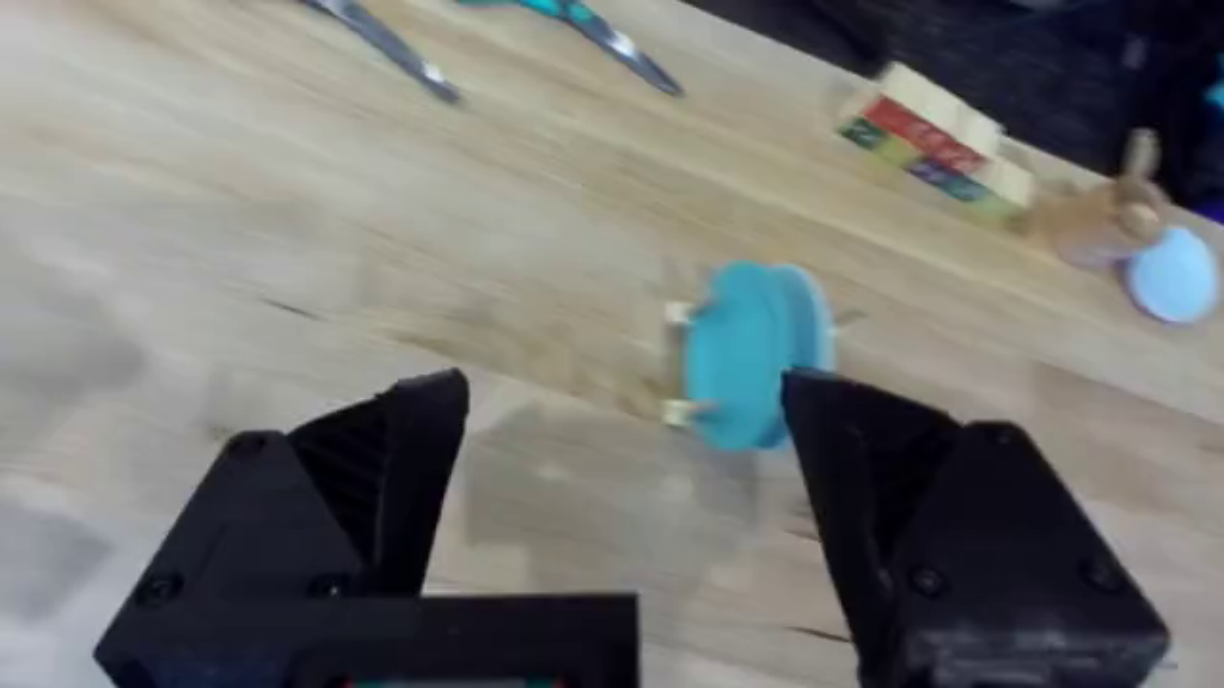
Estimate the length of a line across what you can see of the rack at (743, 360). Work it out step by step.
Physical span ≈ 10.8 cm
Edge pixels: (748, 450), (751, 263)
Span in pixels = √((751 − 748)² + (450 − 263)²) = 187 px
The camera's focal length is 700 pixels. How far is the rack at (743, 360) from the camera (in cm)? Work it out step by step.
Depth = focal length × physical span ÷ span in pixels = 700 × 10.8 ÷ 187 = 40.4 cm
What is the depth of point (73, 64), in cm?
43.3
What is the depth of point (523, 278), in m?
0.472
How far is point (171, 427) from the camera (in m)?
0.411
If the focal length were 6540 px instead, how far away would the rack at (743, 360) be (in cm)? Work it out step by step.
Depth = focal length × physical span ÷ span in pixels = 6540 × 10.8 ÷ 187 = 377.7 cm
